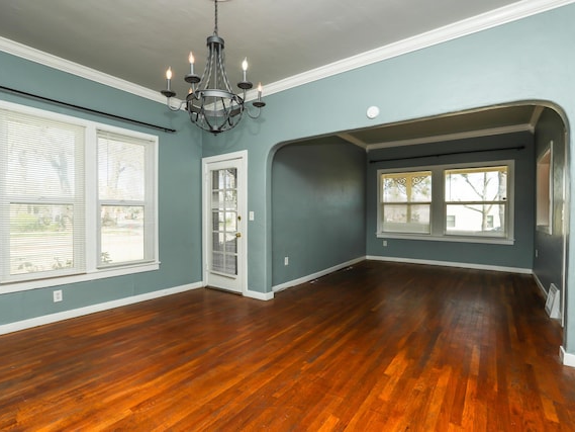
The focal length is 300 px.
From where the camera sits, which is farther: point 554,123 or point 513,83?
point 554,123

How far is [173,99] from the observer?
4.32 m

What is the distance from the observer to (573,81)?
224cm

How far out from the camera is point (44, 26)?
2644 millimetres

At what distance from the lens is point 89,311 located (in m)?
3.48

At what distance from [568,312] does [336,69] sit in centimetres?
306

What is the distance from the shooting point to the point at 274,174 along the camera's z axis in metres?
4.44

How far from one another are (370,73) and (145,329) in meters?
3.56

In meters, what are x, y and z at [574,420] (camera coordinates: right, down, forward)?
(1.66, 1.18, 1.74)

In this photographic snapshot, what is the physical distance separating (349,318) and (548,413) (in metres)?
1.83

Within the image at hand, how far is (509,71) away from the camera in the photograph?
2448 millimetres

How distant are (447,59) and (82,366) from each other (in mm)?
4062

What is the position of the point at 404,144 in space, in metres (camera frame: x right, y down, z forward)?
(2.74, -1.68, 6.96)

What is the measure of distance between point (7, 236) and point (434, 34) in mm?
4523

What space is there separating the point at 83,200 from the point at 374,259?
603cm

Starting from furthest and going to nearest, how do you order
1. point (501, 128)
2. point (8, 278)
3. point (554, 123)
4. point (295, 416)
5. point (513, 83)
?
point (501, 128), point (554, 123), point (8, 278), point (513, 83), point (295, 416)

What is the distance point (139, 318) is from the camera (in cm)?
337

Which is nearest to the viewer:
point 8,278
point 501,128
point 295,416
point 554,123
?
point 295,416

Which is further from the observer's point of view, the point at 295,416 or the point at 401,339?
the point at 401,339

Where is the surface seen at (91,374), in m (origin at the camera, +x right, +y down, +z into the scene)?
(-1.47, 1.19, 2.21)

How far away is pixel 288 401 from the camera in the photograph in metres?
1.91

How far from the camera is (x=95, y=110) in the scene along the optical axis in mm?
3495

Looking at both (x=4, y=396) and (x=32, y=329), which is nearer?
(x=4, y=396)
